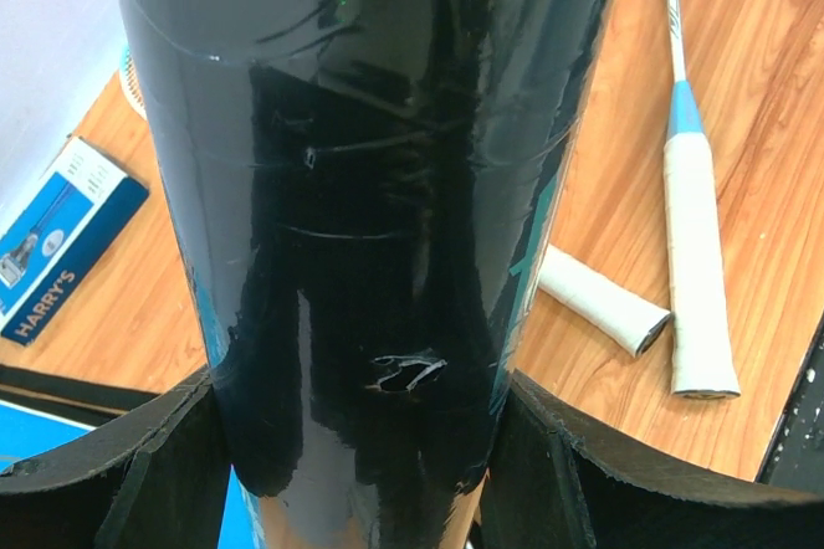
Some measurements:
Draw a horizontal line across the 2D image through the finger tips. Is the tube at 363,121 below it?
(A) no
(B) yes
A
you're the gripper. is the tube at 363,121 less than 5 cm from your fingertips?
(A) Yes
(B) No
B
